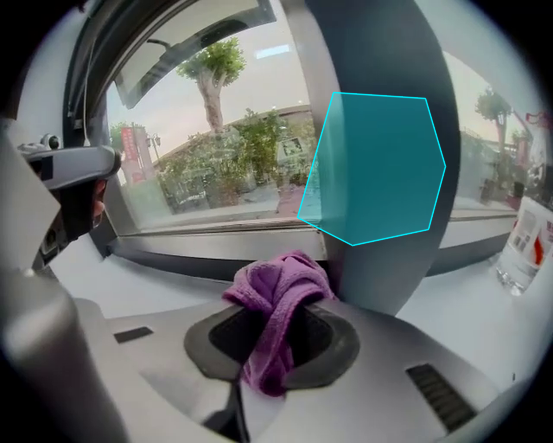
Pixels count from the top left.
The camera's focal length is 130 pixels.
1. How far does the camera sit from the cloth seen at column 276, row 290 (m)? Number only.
0.091
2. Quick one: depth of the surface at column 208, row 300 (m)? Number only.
0.156
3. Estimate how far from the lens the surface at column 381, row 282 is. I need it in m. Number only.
0.069
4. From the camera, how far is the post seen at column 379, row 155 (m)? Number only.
0.041
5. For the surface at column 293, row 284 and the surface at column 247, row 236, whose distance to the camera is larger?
surface at column 247, row 236
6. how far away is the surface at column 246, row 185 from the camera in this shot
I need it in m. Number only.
0.235
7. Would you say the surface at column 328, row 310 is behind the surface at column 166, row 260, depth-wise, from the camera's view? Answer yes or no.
no
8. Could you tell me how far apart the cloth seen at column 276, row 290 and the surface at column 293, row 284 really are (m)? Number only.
0.014
